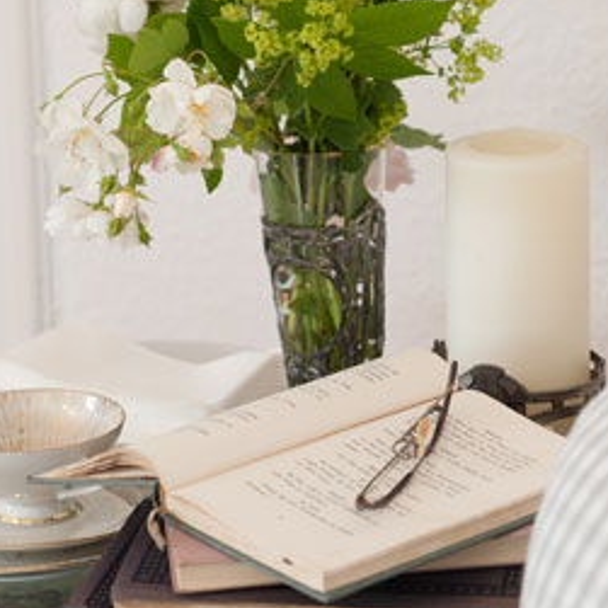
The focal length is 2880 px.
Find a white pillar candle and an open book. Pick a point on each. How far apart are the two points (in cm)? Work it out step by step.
White pillar candle: pixel (519, 255), depth ≈ 158.9 cm
Open book: pixel (325, 463), depth ≈ 145.4 cm
Difference in the image plane ≈ 15.5 cm
Depth difference = 158.9 - 145.4 = 13.5 cm
Total distance = √(difference in the image plane² + depth difference²) = √(15.5² + 13.5²) = 20.6 cm
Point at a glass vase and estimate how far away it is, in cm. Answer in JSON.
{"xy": [323, 260], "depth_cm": 160.3}
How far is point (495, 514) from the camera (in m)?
1.40
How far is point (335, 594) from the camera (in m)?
1.35
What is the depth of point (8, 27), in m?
2.06
